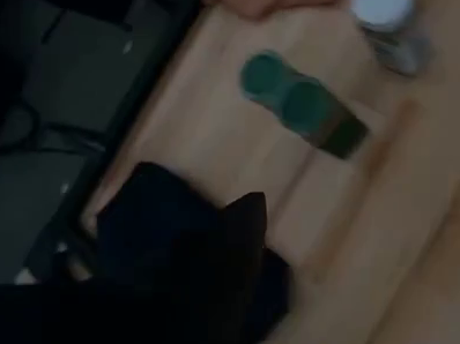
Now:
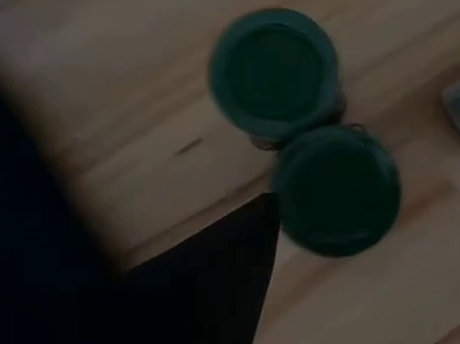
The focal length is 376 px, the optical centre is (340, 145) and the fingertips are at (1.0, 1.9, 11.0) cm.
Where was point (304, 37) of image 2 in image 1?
[266, 56]
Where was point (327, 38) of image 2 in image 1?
[280, 55]
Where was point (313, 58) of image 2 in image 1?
[272, 63]
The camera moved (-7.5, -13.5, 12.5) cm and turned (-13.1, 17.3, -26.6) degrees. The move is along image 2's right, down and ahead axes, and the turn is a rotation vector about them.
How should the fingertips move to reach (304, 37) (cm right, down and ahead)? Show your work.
In image 1: (266, 56)
Lens distortion: small
Corrected for the turn = (266, 56) rotated by (13.1, -17.3, 26.6) degrees = (209, -113)
Disparity in y = -113 - 37 = -150 px
Pixels from centre = -113 - 145 = -258 px
Depth = (focal length × move down - pixels from centre × move ahead) / disparity = (376 × (-13.5) - (-258) × 12.5) / (-150) = (-5076 - (-3225)) / (-150) = -1851 / (-150) = 12.3 cm
Right of the camera = (x - centre x) × depth / focal length = (304 - 340) × 12.3 / 376 = -1.2 cm
Down from the camera = (y - centre y) × depth / focal length = (37 - 145) × 12.3 / 376 = -3.5 cm
Offset = (right, down, depth) - fingertips = (-1.2, -3.5, 12.3) - (1.0, 1.9, 11.0) = (-2.2, -5.4, 1.3) cm
Would the fingertips close on that exact spot? no
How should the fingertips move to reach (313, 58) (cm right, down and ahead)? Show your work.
In image 1: (272, 63)
Lens distortion: small
Corrected for the turn = (272, 63) rotated by (13.1, -17.3, 26.6) degrees = (212, -100)
Disparity in y = -100 - 58 = -158 px
Pixels from centre = -100 - 145 = -245 px
Depth = (focal length × move down - pixels from centre × move ahead) / disparity = (376 × (-13.5) - (-245) × 12.5) / (-158) = (-5076 - (-3062.5)) / (-158) = -2013.5 / (-158) = 12.7 cm
Right of the camera = (x - centre x) × depth / focal length = (313 - 340) × 12.7 / 376 = -0.9 cm
Down from the camera = (y - centre y) × depth / focal length = (58 - 145) × 12.7 / 376 = -2.9 cm
Offset = (right, down, depth) - fingertips = (-0.9, -2.9, 12.7) - (1.0, 1.9, 11.0) = (-1.9, -4.8, 1.7) cm
Would the fingertips close on that exact spot? no
